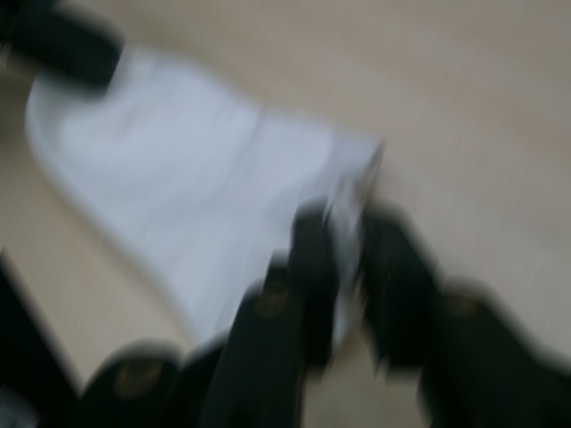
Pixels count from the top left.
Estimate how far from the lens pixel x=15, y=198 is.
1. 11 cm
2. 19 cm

2

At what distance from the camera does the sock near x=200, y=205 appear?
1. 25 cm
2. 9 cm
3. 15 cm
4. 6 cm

3

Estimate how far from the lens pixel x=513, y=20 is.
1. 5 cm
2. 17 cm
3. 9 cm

2

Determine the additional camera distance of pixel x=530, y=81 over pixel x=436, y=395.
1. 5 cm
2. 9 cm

2

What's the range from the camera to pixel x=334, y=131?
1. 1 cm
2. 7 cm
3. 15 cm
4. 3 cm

3

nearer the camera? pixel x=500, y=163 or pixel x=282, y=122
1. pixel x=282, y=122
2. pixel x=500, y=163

2

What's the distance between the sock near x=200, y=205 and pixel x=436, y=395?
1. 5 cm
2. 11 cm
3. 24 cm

2

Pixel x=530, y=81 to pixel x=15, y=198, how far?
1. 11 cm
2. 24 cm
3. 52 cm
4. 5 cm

2

